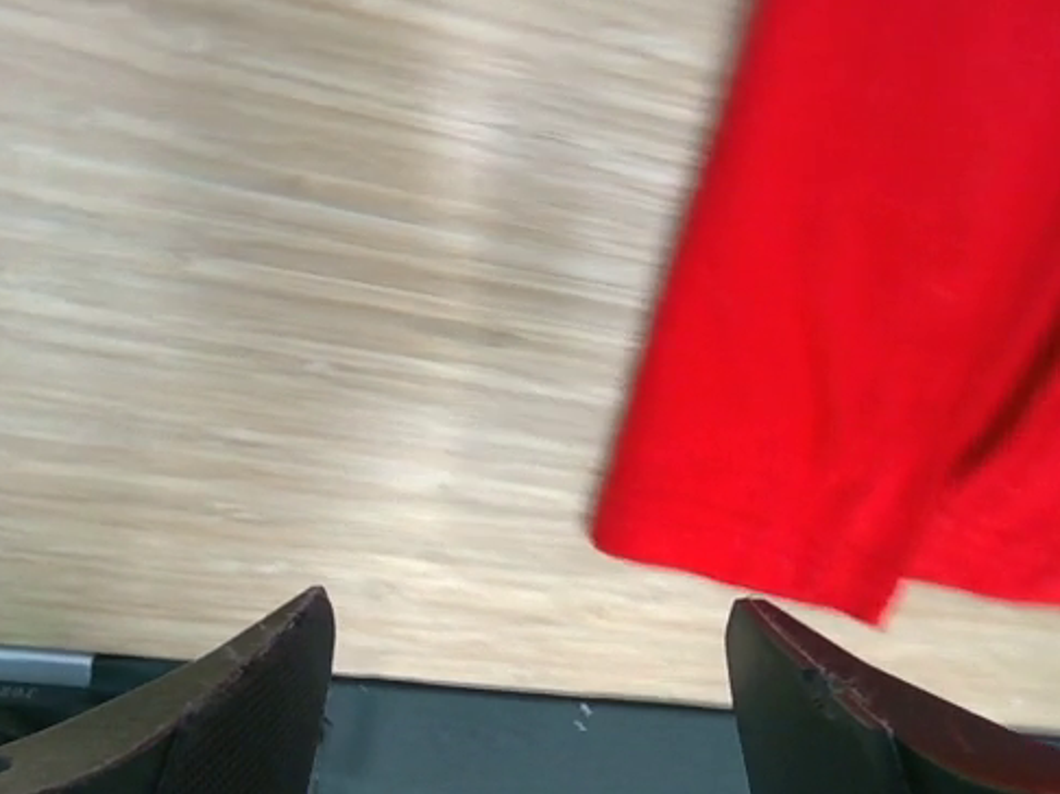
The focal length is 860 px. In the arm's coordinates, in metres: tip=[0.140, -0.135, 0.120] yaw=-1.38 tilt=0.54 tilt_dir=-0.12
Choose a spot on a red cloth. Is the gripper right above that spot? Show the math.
Red cloth: at (949, 352)
Where the gripper would land: (472, 441)
Gap right in the image ≈ 0.145 m
Gap up in the image ≈ 0.023 m
Image right, in the arm's axes = (cos(yaw), sin(yaw)) = (cos(-1.38), sin(-1.38)) = (0.190, -0.982)
Image up, in the arm's axes = (-sin(yaw), cos(yaw)) = (0.982, 0.190)
Move = gap right × image right + gap up × image up = 0.145 × (0.190, -0.982) + 0.023 × (0.982, 0.190) = (0.050, -0.138) m
New position = tip + move = (0.140, -0.135) + (0.050, -0.138) = (0.190, -0.273) m
Distance to move = √(0.050² + (-0.138)²) = 0.147 m
Lined up (within 0.02 m)? 0.147 ≥ 0.02, so no
